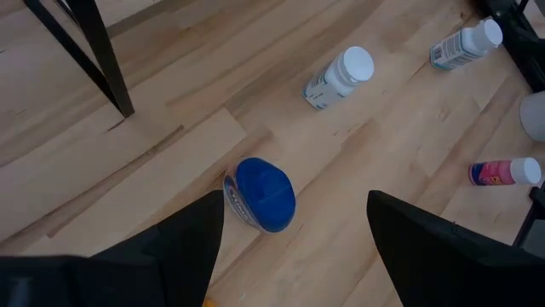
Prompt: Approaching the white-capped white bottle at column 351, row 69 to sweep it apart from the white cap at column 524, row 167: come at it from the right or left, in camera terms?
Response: right

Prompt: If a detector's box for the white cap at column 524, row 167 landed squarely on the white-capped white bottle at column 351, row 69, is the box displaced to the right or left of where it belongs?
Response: left

